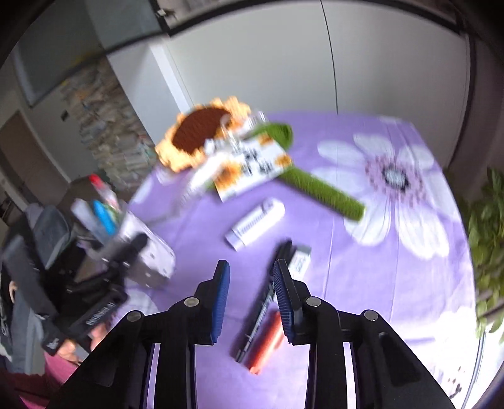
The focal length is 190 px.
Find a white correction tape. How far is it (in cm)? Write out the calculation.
Pixel: (254, 225)
Edge pixels: (229, 245), (281, 202)
Apparent size = √((281 − 229)² + (245 − 202)²) = 67 px
Actual size ≈ 7.8 cm
Depth = focal length × actual size ÷ apparent size = 190 × 7.8 ÷ 67 = 22.1 cm
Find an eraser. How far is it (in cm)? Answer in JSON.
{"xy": [299, 261], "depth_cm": 18.3}
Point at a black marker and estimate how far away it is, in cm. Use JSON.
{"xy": [267, 296], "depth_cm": 17.5}
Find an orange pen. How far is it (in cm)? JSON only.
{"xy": [267, 343], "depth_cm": 14.4}
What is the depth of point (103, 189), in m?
0.143
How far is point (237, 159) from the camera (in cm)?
27.5
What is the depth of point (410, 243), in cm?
16.3
